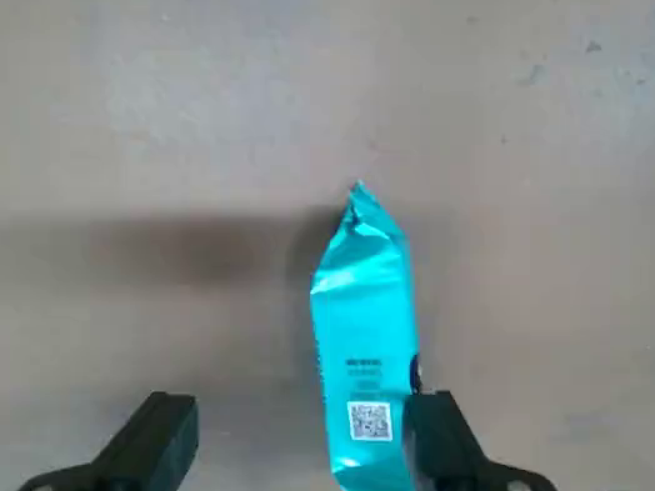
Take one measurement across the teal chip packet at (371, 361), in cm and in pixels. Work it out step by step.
Actual size ≈ 3.6 cm
Opposite edges: (319, 366), (418, 357)
Apparent size = √((418 - 319)² + (366 - 357)²) = 99 px
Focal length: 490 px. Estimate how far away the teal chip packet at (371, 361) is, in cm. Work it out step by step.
Distance = focal length · actual size / apparent size = 490 · 3.6 / 99 = 17.8 cm
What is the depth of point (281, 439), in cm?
21.2
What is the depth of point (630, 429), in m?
0.262
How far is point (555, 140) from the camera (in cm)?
22.3
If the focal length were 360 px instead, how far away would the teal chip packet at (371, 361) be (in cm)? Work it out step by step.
Distance = focal length · actual size / apparent size = 360 · 3.6 / 99 = 13.1 cm
